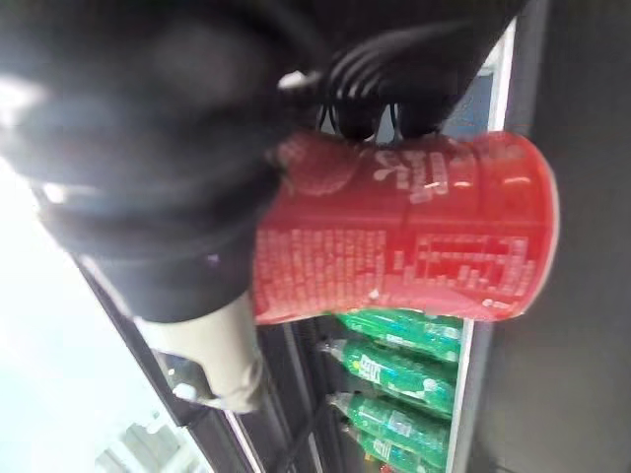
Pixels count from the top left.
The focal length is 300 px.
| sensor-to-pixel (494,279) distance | 0.080m |
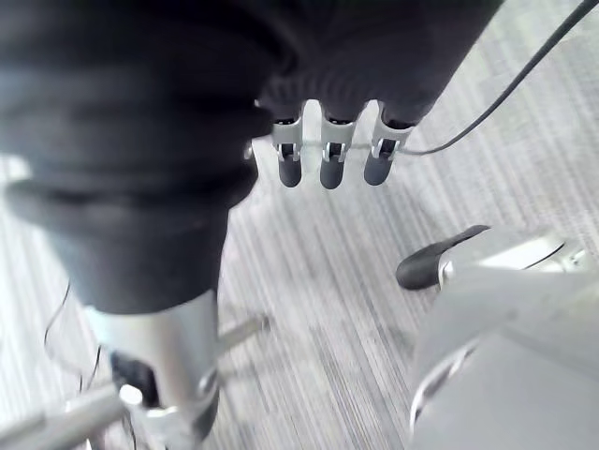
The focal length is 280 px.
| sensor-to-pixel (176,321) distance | 0.074m |
